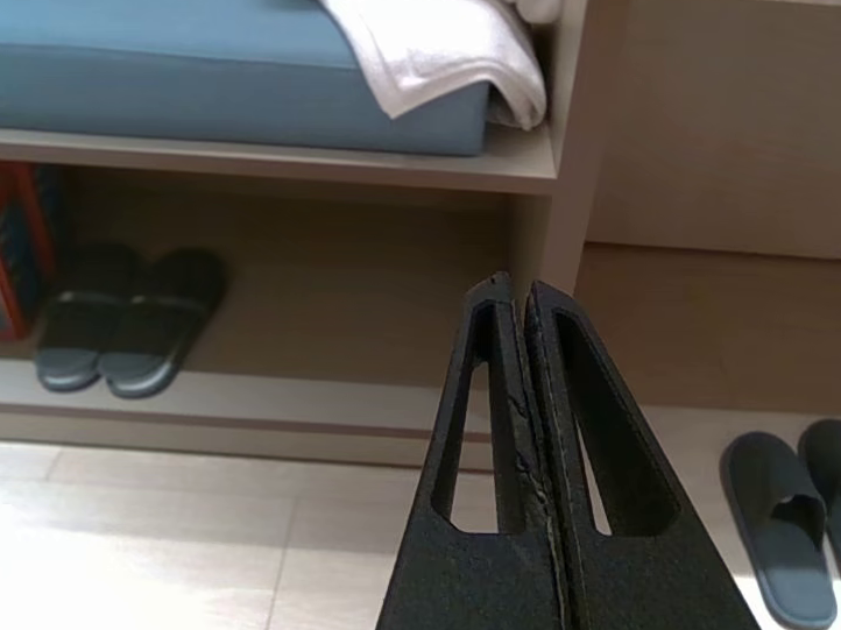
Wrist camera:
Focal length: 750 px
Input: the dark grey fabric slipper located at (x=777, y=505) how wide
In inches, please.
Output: 4.1
